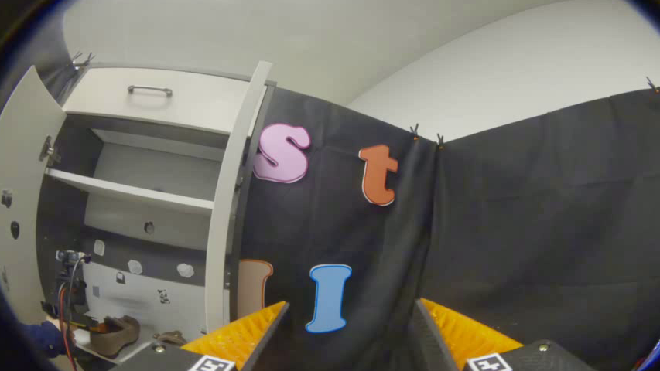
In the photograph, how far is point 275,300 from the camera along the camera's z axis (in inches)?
26.54

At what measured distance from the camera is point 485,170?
851 millimetres

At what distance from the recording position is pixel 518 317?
18.96 inches

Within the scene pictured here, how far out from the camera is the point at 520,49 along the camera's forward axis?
1.021 meters

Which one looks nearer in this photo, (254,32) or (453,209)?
(453,209)

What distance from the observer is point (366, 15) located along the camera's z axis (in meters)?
1.594

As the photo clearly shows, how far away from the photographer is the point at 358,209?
860 mm

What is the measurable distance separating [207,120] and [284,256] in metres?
0.498

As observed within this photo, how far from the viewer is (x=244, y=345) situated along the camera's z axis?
0.279ft

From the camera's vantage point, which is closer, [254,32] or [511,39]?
[511,39]

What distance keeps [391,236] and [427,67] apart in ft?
6.065

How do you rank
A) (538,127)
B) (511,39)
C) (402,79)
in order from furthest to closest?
1. (402,79)
2. (511,39)
3. (538,127)

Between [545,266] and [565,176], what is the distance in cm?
34.7

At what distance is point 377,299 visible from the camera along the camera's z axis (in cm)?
77.4

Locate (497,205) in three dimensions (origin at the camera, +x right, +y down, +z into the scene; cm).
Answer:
(59.4, 7.5, 73.7)

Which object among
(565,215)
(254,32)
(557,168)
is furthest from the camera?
(254,32)

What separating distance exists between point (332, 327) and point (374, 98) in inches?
94.71

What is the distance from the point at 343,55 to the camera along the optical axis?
2139mm

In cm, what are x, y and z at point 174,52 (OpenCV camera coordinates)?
(-163.4, -156.7, 182.9)

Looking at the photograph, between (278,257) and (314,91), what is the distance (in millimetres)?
2550

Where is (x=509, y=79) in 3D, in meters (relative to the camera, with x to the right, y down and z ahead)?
(1.033, -0.748, 1.057)

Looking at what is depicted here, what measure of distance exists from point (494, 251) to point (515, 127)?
60.0 centimetres

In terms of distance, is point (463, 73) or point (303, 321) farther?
point (463, 73)
